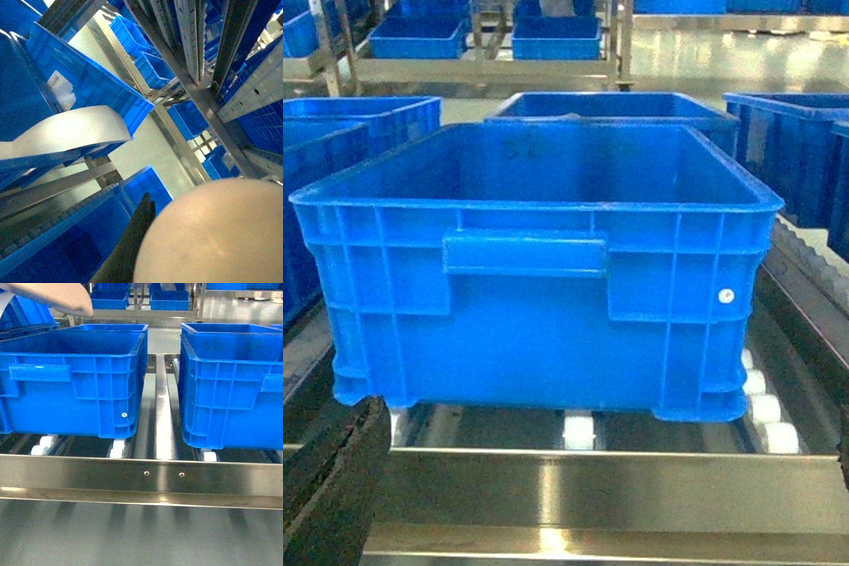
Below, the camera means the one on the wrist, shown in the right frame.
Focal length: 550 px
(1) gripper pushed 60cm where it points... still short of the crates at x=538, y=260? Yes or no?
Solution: no
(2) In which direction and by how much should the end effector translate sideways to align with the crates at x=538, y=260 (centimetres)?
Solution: That's 2.4cm to the left.
